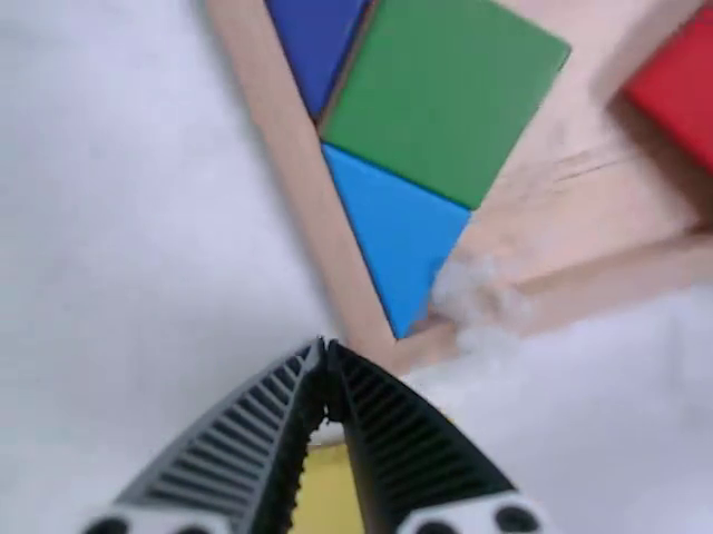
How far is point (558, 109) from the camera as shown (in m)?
0.12

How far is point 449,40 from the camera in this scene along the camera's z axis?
0.10 m

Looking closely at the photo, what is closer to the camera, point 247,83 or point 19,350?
point 247,83

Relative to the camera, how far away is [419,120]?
108mm

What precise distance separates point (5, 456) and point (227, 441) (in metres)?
0.10

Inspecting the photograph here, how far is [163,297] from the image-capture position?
13.0 centimetres

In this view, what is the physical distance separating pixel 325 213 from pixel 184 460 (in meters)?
0.06

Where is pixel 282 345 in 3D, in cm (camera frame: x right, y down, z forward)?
(-2.0, 2.1, 13.4)

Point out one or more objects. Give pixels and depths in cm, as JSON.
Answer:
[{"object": "wooden tray", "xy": [280, 134], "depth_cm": 11.1}, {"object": "red triangle", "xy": [680, 83], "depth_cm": 10.6}, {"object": "light blue triangle", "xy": [401, 228], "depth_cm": 11.9}, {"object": "green square", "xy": [446, 90], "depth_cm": 10.6}, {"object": "yellow triangle", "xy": [321, 494], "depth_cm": 15.1}]

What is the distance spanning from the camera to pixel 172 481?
0.271 ft

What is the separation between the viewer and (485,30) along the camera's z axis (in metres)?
0.10

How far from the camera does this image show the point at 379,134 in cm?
10.9

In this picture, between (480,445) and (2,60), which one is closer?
(2,60)

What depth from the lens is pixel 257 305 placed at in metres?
0.13

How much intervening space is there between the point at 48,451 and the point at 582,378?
154 millimetres

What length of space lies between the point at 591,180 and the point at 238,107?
84 mm

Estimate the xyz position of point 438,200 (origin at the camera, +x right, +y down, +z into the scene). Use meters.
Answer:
(0.019, -0.016, 0.116)
